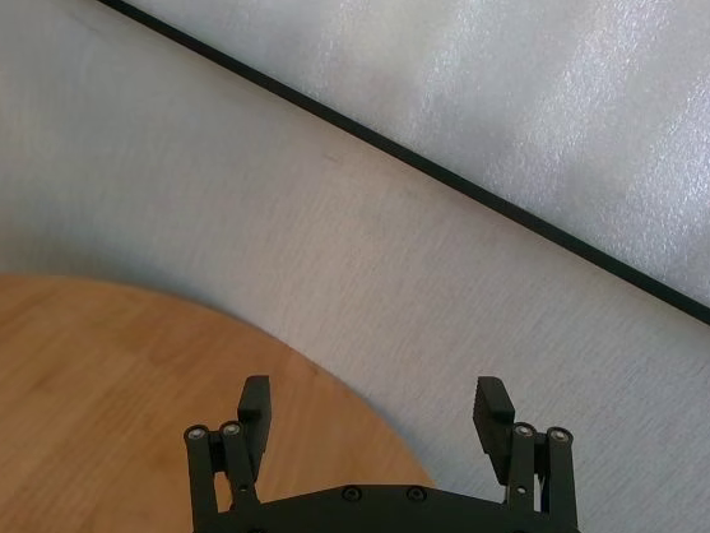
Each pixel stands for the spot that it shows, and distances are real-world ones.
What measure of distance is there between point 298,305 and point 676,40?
0.388 meters

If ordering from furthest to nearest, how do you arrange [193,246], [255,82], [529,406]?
[193,246]
[529,406]
[255,82]

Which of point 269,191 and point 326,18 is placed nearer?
point 326,18

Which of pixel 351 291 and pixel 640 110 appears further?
pixel 351 291

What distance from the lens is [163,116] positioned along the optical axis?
52.3 cm

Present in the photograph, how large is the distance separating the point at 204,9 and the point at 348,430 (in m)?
0.411

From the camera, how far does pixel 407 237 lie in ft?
1.537

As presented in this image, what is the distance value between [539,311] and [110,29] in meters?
0.515

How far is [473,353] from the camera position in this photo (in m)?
0.479

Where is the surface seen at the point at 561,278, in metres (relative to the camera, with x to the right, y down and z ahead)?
(0.175, 0.010, 0.431)

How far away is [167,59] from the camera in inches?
19.77

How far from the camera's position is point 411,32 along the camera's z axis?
0.395 metres

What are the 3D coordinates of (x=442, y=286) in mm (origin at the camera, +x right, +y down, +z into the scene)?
(81, 18, 470)

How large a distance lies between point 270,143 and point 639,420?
41.8 cm

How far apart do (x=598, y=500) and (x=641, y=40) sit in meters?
0.398

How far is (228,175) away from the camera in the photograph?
0.516 meters

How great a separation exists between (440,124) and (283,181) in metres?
0.169

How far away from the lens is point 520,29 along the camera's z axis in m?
0.369

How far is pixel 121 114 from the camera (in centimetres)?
54.1

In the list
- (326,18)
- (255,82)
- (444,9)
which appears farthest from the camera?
(255,82)

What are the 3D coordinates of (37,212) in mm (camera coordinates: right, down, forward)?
(-410, -70, 631)

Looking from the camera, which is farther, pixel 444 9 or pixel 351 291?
pixel 351 291

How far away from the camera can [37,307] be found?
1.440 feet
